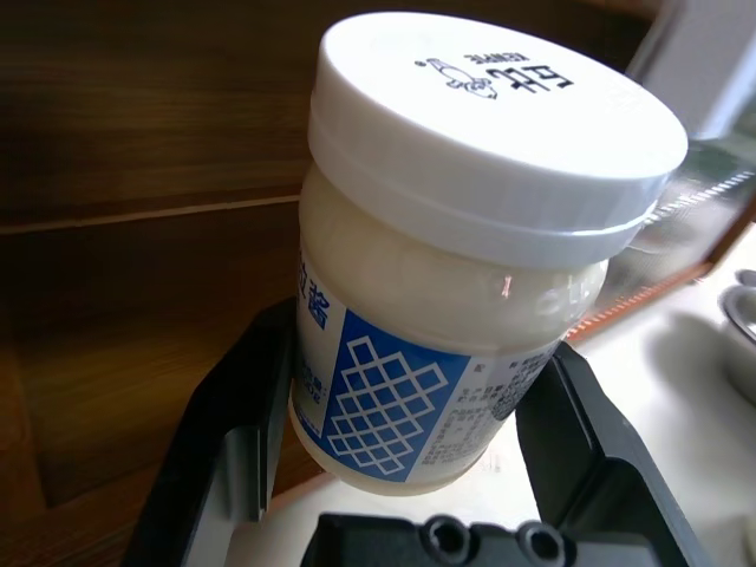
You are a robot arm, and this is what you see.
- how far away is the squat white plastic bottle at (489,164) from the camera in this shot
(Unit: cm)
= 5.0
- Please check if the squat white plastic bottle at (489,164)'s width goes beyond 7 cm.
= no
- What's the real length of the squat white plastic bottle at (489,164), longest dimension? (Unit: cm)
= 9.1
